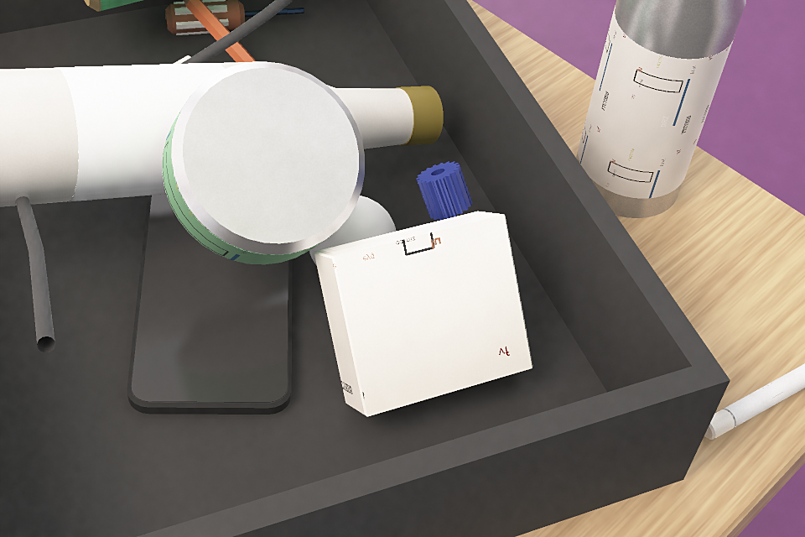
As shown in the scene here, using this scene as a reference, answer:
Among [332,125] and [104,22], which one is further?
[104,22]

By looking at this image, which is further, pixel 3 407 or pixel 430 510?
pixel 3 407

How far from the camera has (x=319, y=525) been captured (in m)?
0.47

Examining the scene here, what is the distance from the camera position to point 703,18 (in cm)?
57.7

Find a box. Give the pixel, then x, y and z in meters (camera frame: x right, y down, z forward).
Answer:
(423, 311), at (0.009, 0.019, 0.553)

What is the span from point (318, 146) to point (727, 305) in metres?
0.23

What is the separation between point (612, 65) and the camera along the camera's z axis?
61.8 centimetres

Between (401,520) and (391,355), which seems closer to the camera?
(401,520)

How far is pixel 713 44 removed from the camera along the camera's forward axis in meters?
0.59

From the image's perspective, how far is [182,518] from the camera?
0.53 metres

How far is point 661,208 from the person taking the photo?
0.67 meters

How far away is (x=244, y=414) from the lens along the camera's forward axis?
0.56m

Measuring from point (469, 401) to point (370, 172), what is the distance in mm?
153

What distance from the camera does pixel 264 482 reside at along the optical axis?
0.55 meters

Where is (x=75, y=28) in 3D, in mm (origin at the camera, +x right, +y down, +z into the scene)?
(-188, -138, 731)

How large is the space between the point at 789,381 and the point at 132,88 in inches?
13.01

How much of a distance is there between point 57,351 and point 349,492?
0.19 meters

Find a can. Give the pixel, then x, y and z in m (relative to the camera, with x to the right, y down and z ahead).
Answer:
(262,163), at (-0.059, -0.045, 0.541)

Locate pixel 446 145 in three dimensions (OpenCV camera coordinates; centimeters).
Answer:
(2.4, -6.7, 69.3)
